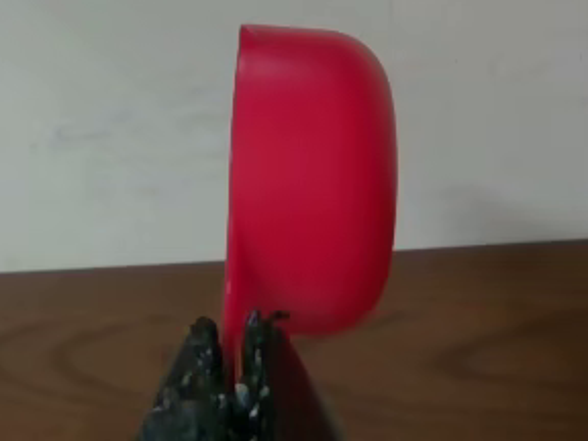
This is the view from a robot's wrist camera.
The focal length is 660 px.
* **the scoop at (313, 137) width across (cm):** 3
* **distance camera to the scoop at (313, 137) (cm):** 10
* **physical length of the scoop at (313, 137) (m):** 0.05
